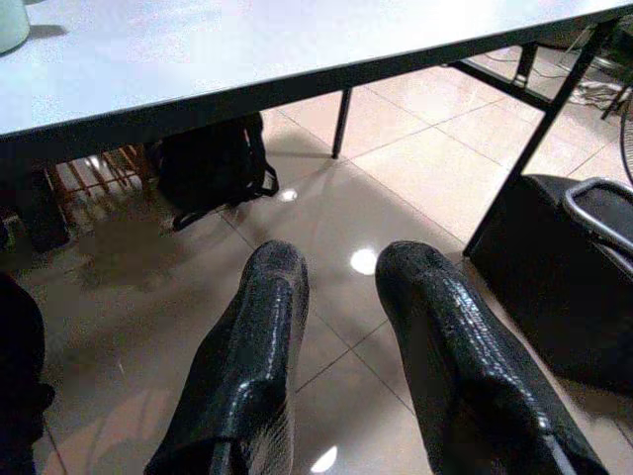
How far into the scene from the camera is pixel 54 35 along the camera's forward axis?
20.3cm

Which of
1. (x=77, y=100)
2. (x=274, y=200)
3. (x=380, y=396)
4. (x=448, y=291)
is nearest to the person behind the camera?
(x=448, y=291)

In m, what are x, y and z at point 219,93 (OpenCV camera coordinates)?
(-0.046, -0.067, 0.193)

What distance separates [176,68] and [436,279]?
17.7cm

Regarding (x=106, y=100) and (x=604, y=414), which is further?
(x=604, y=414)

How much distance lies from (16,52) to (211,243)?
91.6 centimetres

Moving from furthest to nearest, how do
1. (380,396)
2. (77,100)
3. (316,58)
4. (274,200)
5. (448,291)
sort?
(274,200) → (380,396) → (316,58) → (77,100) → (448,291)

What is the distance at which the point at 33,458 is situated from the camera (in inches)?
27.35

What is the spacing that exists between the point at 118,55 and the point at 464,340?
21.0 cm

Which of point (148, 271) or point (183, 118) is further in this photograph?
point (148, 271)

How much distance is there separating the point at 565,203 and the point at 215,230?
0.862 metres

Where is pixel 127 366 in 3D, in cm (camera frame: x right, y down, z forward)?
(-38.6, 27.9, 82.1)

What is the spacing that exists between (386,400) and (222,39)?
793mm

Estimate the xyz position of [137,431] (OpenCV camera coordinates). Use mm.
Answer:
(-329, 374, 743)

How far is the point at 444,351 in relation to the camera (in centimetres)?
6.4

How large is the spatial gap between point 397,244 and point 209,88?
0.139 meters

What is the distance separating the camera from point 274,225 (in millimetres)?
1169

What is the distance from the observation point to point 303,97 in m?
0.233

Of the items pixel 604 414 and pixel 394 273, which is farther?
pixel 604 414

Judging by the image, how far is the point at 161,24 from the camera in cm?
23.3

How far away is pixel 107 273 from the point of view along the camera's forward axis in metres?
0.974

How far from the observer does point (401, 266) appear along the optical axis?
85 millimetres

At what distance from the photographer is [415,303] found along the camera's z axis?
76mm
